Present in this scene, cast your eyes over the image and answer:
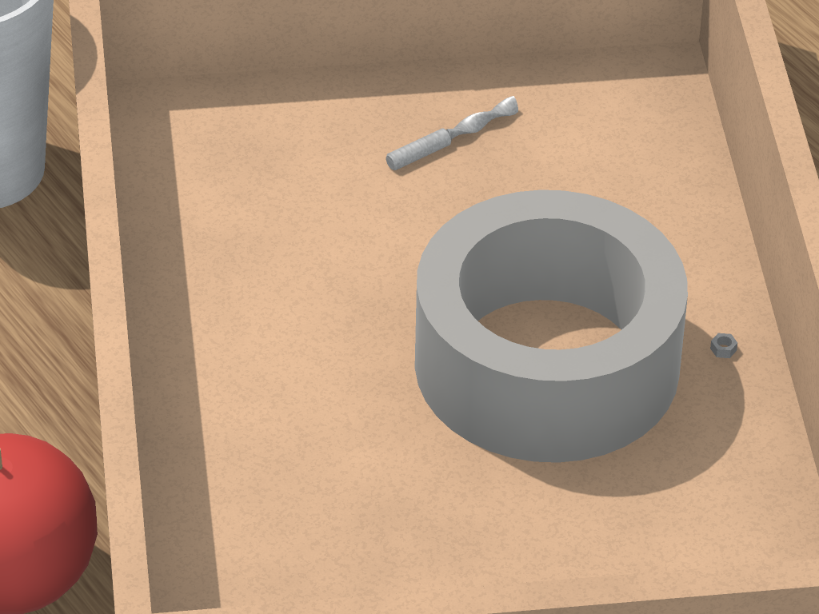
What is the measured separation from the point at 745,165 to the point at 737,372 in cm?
10.8

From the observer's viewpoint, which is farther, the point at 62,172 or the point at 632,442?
the point at 62,172

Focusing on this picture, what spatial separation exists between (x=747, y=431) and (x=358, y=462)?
6.31 inches

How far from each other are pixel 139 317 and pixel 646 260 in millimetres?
216

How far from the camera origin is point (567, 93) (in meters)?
1.53

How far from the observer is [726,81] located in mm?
1501

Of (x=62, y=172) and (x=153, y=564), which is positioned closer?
(x=153, y=564)

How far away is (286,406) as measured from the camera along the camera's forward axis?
1393 millimetres

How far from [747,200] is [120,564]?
0.37 metres

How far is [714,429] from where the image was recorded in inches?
54.63

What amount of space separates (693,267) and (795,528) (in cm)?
15.2

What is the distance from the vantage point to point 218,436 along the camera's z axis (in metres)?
1.38

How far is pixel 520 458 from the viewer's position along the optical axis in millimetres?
1374

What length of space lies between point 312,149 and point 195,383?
0.15 metres

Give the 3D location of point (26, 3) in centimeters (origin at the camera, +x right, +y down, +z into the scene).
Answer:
(-15.8, -12.6, 140.1)

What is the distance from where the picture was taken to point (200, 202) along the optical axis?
1.48m

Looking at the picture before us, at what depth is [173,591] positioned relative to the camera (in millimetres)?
1323

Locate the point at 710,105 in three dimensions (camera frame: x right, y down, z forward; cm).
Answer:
(13.6, -9.1, 152.8)

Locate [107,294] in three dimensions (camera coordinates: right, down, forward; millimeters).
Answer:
(-119, -5, 1336)

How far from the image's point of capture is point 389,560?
1335 millimetres
